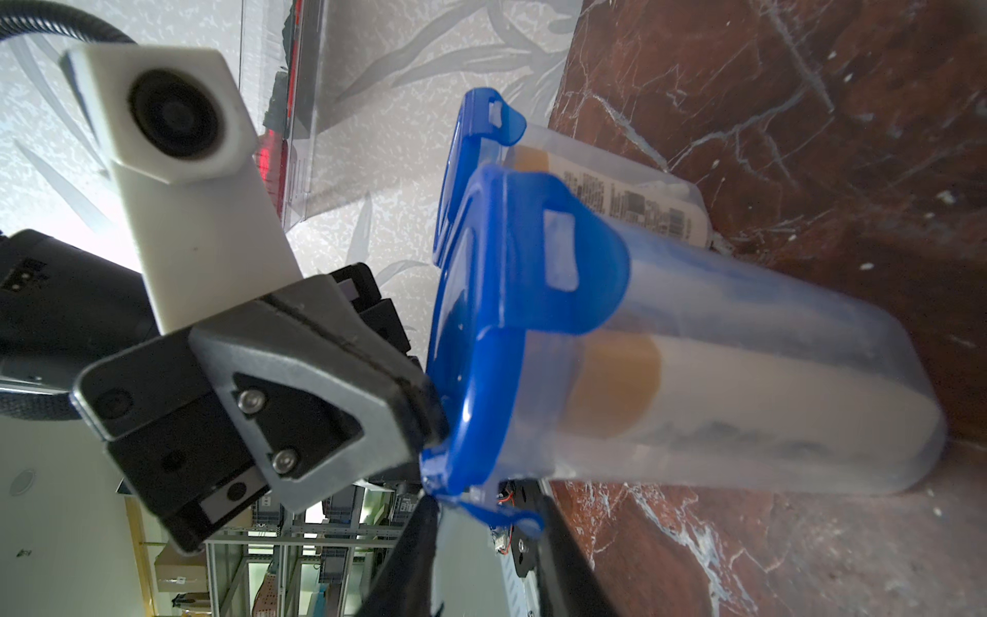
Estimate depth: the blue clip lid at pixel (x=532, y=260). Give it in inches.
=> 2.6 inches
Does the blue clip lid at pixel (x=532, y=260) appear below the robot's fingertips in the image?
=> no
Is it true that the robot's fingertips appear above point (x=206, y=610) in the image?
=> yes
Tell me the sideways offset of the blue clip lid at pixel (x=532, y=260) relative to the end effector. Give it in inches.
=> right 0.4 inches
